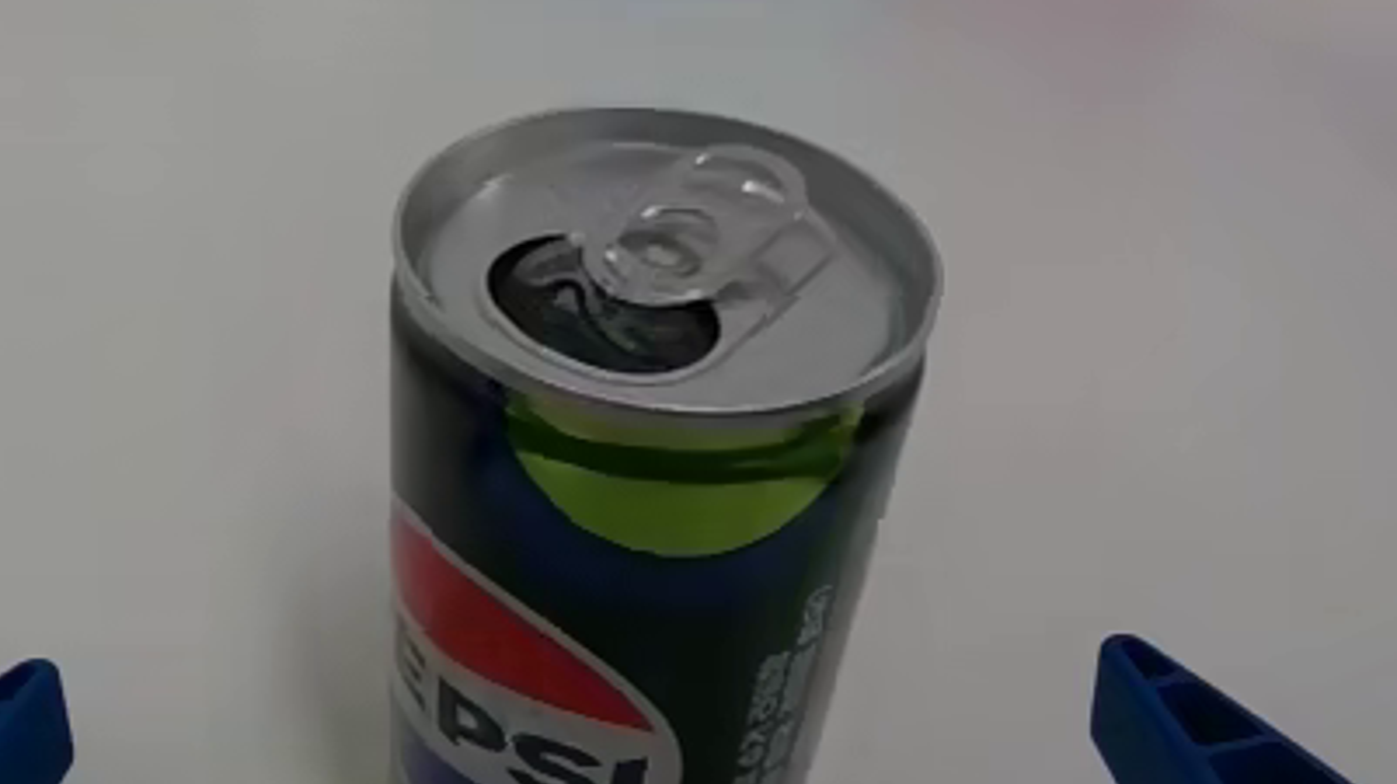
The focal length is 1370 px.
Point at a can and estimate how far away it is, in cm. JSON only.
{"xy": [649, 580], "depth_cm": 12.2}
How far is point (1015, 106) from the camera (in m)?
0.388
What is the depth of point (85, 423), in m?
0.250
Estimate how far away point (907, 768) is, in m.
0.201
